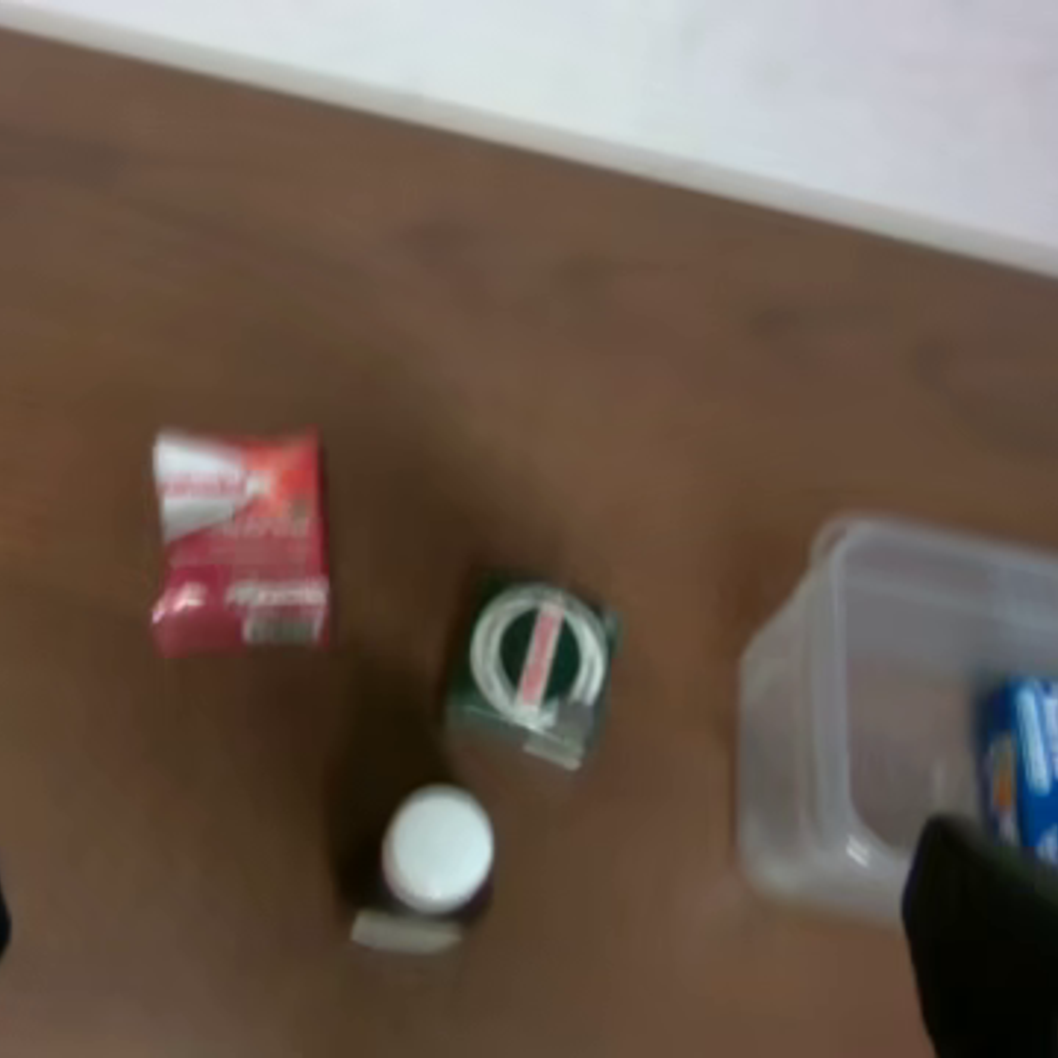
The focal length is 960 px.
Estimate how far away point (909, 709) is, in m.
0.435
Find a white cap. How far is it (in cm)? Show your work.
Position in the image: (439, 839)
Endpoints: (437, 786), (437, 912)
Size in pixels = 912 - 786 = 126 px
Real size: about 3.4 cm
Depth = focal length * real size / size in pixels = 960 * 3.4 / 126 = 25.9 cm
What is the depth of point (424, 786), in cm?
38.7
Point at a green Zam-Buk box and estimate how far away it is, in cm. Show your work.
Position in the image: (536, 642)
Endpoints: (455, 639), (602, 691)
Size in pixels = sqrt((602 - 455)^2 + (691 - 639)^2) = 156 px
Real size: about 6.3 cm
Depth = focal length * real size / size in pixels = 960 * 6.3 / 156 = 38.8 cm
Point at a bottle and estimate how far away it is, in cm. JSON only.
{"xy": [418, 891], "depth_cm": 26.2}
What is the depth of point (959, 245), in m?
0.585
